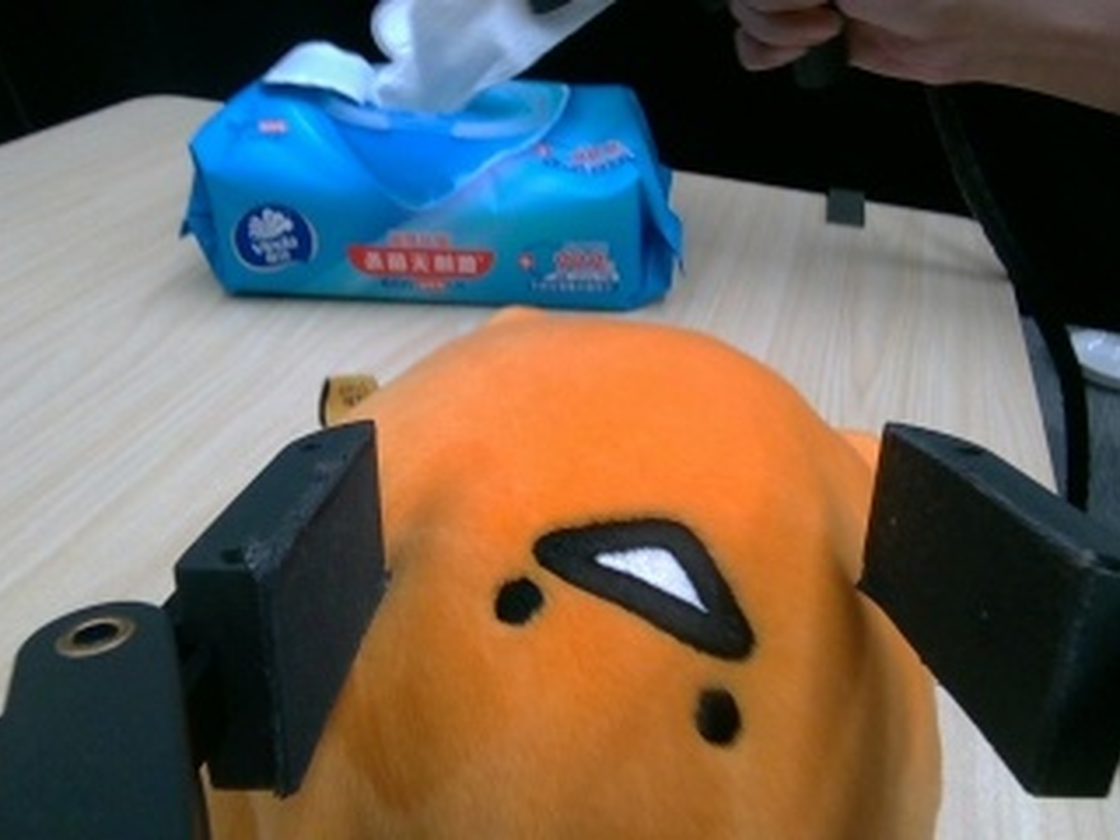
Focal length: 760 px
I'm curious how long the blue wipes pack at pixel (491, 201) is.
About 7.7 inches

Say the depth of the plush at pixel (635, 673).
About 3.1 inches

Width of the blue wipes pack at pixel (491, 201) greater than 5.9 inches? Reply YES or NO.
NO

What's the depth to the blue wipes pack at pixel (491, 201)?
About 12.1 inches

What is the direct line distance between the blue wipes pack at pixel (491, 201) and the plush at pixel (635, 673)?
About 10.2 inches

